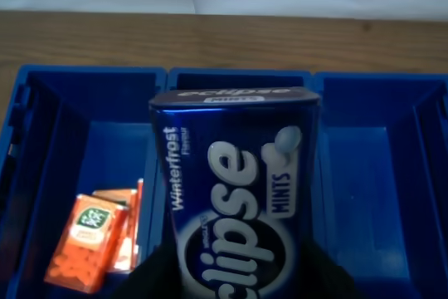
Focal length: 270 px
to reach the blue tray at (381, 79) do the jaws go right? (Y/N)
Y.

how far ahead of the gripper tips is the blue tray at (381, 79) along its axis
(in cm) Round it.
12 centimeters.

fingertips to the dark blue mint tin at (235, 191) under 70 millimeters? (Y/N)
Y.

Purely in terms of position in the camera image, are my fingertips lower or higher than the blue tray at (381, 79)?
Lower.

